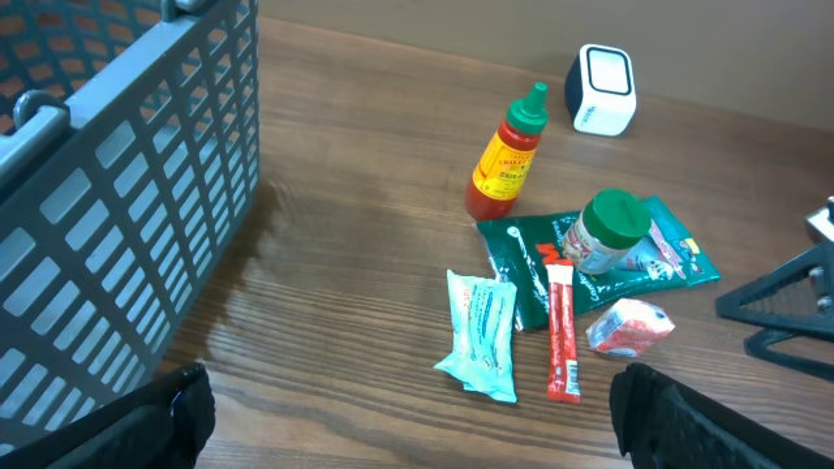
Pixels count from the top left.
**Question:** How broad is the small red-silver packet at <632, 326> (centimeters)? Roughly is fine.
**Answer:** 8cm or so.

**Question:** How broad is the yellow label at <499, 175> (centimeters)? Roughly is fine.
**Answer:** 5cm or so.

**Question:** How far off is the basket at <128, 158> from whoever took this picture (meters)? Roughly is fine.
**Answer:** Roughly 0.22m from the viewpoint.

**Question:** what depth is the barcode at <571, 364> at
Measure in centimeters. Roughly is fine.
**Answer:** I'd say 42cm.

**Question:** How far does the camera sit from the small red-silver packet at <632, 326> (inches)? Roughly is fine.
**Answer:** I'd say 16in.

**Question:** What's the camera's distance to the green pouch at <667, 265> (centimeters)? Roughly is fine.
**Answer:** Looks like 52cm.

